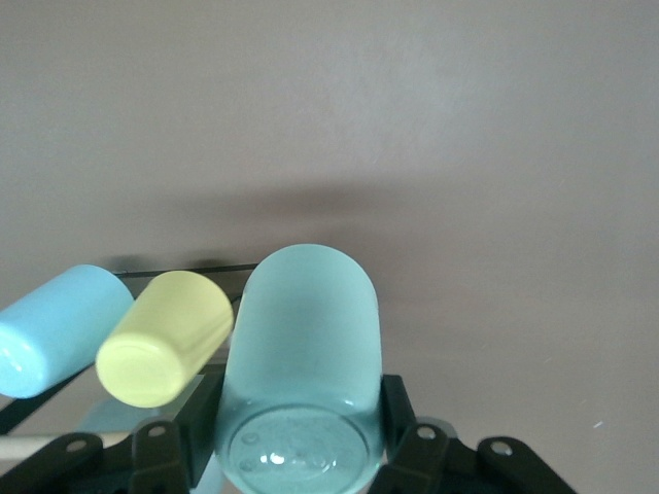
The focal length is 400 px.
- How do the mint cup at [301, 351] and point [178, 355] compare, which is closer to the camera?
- The mint cup at [301, 351], by the look of it.
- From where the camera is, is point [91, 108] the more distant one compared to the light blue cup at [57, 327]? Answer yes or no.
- Yes
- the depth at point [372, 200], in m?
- Depth: 0.374m.
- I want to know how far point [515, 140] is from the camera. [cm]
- Around 35.5cm.
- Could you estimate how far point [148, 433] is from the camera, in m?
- It's about 0.111m away.
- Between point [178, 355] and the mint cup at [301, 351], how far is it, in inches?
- About 6.3in apart.
